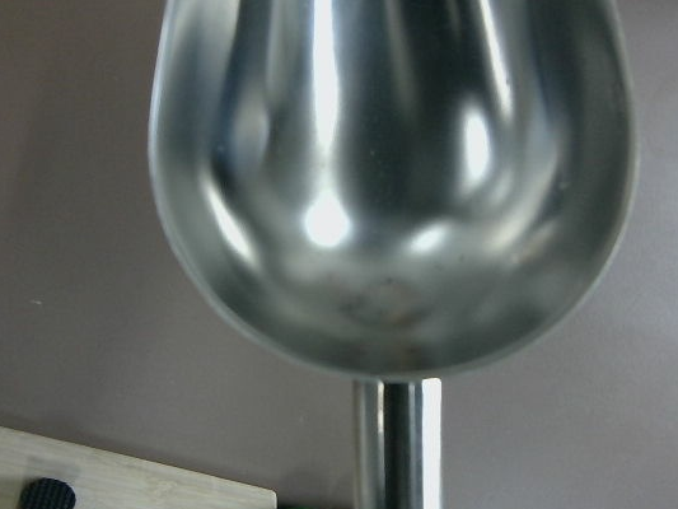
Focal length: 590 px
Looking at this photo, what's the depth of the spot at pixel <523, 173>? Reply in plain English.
The spot at pixel <523, 173> appears at a camera distance of 12.7 cm.
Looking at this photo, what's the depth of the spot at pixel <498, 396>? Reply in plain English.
The spot at pixel <498, 396> appears at a camera distance of 45.0 cm.
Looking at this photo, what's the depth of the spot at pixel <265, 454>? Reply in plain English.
The spot at pixel <265, 454> appears at a camera distance of 42.7 cm.
